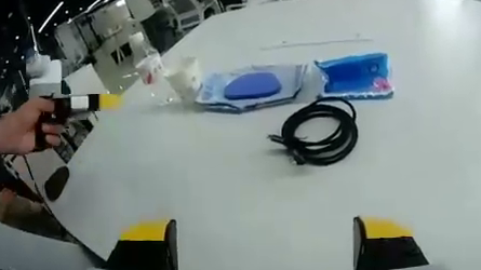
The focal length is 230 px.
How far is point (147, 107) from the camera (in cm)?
50.6
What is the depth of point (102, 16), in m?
4.09
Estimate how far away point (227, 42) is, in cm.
69.2
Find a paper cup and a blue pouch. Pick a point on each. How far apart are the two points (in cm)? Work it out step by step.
Paper cup: at (184, 77), depth ≈ 40.3 cm
Blue pouch: at (357, 77), depth ≈ 35.0 cm
Offset in the image plane ≈ 30.3 cm
Depth offset = 40.3 − 35.0 = 5.3 cm
Distance = √(offset in the image plane² + depth offset²) = √(30.3² + 5.3²) = 30.8 cm
